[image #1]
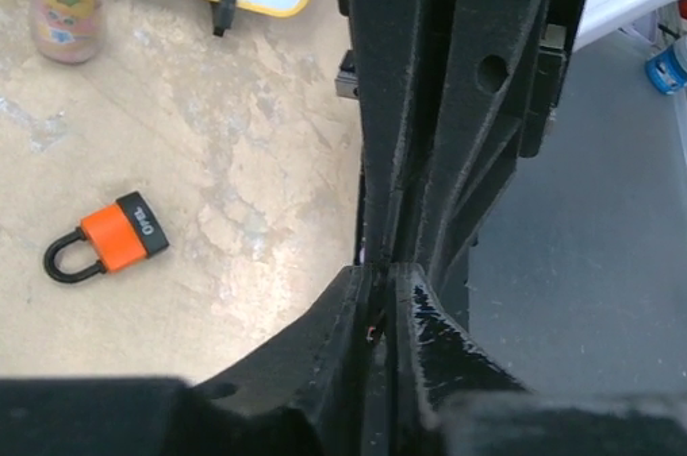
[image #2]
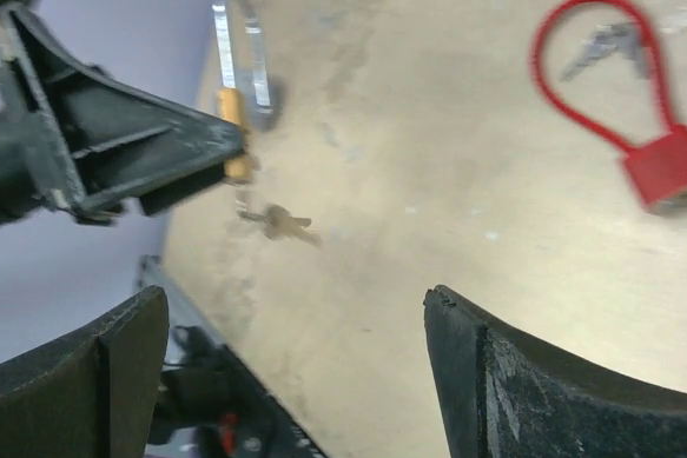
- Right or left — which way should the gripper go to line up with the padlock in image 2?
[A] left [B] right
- [B]
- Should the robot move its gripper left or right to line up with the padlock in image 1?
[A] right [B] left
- [B]
